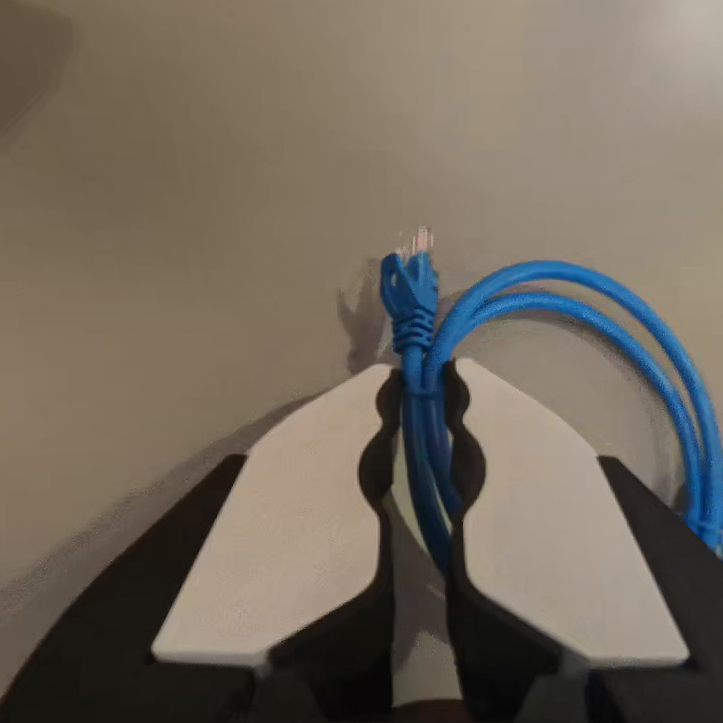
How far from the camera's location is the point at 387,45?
202 mm

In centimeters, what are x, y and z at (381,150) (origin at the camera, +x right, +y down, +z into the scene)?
(0.9, -7.2, 19.0)

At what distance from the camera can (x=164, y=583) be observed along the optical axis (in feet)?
0.238

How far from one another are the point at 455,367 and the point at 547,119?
144mm

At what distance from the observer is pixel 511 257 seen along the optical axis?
19.0 centimetres

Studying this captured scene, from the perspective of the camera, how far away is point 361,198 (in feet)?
0.600

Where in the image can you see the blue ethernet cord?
(417, 432)

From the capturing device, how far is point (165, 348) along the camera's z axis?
0.514ft

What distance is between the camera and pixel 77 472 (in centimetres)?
14.3

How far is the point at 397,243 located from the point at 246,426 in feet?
0.258

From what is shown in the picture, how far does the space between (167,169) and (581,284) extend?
5.39 inches

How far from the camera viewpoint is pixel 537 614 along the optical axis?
0.062 metres

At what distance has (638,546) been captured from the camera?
2.78 inches

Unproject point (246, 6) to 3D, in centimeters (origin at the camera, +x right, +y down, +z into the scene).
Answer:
(-3.6, -11.7, 19.2)
